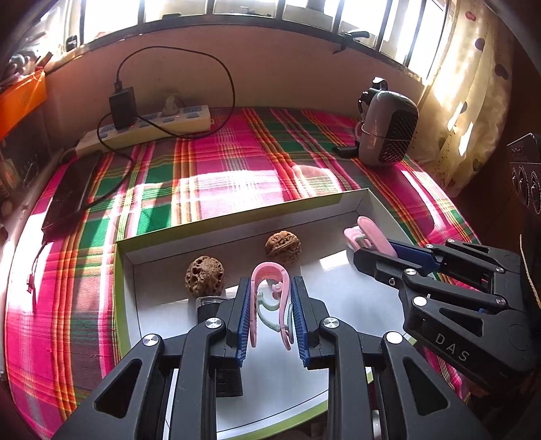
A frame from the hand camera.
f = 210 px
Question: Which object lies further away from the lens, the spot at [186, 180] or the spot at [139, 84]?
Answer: the spot at [139, 84]

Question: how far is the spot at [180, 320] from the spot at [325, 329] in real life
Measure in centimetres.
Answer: 10.8 cm

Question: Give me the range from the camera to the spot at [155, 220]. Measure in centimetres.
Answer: 18.2 cm

